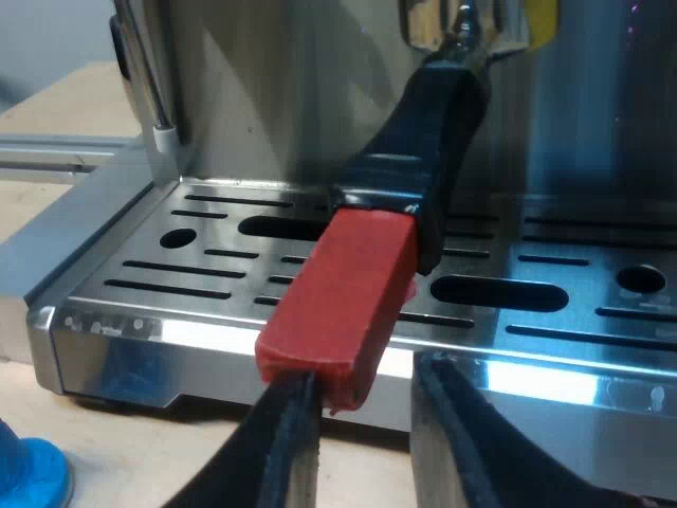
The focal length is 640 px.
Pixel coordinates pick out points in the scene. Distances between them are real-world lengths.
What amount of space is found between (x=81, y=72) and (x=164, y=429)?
58.8 cm

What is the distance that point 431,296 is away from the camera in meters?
0.274

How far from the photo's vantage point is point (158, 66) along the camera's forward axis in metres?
0.345

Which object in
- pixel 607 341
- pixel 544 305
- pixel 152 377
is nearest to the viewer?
pixel 607 341

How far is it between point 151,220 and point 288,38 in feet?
0.402

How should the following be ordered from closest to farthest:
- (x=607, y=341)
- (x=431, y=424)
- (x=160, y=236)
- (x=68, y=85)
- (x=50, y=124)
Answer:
(x=431, y=424)
(x=607, y=341)
(x=160, y=236)
(x=50, y=124)
(x=68, y=85)

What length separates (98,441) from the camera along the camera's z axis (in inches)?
12.03

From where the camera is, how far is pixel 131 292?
0.993ft

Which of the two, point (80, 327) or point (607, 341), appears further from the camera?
point (80, 327)

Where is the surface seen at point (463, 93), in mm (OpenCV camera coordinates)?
(35, -53, 199)

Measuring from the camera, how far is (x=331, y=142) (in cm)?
34.5

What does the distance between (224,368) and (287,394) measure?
182 mm

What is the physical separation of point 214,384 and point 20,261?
142 mm

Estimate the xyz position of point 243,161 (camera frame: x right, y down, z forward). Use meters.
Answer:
(-0.060, -0.060, 0.369)

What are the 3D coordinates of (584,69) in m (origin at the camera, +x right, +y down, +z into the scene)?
(0.103, -0.085, 0.283)

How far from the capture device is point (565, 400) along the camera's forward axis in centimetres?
22.7

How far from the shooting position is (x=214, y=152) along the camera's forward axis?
14.63 inches

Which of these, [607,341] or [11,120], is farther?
[11,120]

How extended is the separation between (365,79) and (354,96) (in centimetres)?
1.1

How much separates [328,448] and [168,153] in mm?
194

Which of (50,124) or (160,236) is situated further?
(50,124)

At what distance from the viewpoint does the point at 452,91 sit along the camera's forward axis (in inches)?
7.69

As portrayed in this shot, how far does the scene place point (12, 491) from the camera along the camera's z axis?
266 millimetres
